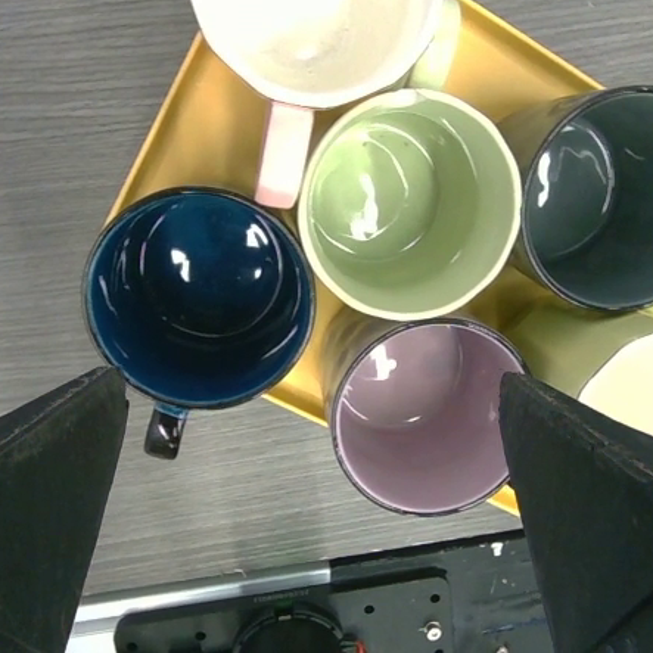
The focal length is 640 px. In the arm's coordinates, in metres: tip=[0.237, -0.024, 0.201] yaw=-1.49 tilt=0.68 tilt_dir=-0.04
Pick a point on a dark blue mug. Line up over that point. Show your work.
Dark blue mug: at (198, 285)
Going straight down, the gripper lands at: (281, 274)
Offset right in the image ~ -0.042 m
Offset up in the image ~ -0.008 m
Image right, in the arm's axes = (cos(yaw), sin(yaw)) = (cos(-1.49), sin(-1.49)) = (0.081, -0.997)
Image up, in the arm's axes = (-sin(yaw), cos(yaw)) = (0.997, 0.081)
Move = offset right * image right + offset up * image up = -0.042 * (0.081, -0.997) + (-0.008) * (0.997, 0.081) = (-0.011, 0.041) m
Target = tip + move = (0.237, -0.024) + (-0.011, 0.041) = (0.226, 0.017) m
Length of the move = sqrt((-0.011)**2 + 0.041**2) = 0.042 m
Lined up before the move (within 0.02 m)? 0.042 >= 0.02, so no
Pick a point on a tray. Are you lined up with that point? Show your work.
Tray: at (202, 145)
Going straight down, the gripper lands at: (281, 274)
Offset right in the image ~ -0.038 m
Offset up in the image ~ 0.062 m
Image right, in the arm's axes = (cos(yaw), sin(yaw)) = (cos(-1.49), sin(-1.49)) = (0.081, -0.997)
Image up, in the arm's axes = (-sin(yaw), cos(yaw)) = (0.997, 0.081)
Move = offset right * image right + offset up * image up = -0.038 * (0.081, -0.997) + 0.062 * (0.997, 0.081) = (0.059, 0.043) m
Target = tip + move = (0.237, -0.024) + (0.059, 0.043) = (0.296, 0.019) m
Length of the move = sqrt(0.059**2 + 0.043**2) = 0.073 m
Lined up (within 0.02 m)? 0.073 >= 0.02, so no
